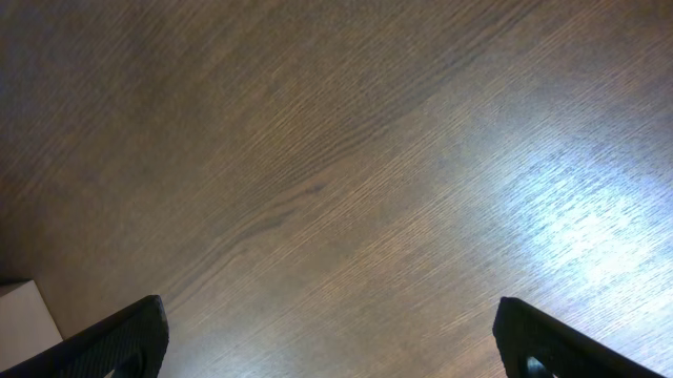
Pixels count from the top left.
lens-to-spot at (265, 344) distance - 347 mm
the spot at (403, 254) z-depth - 310 mm
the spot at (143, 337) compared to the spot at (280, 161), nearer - the spot at (143, 337)
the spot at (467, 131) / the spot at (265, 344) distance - 282 mm
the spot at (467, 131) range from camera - 277 mm
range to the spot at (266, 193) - 303 mm
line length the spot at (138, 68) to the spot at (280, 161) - 139 mm
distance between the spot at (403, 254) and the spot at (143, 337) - 254 mm
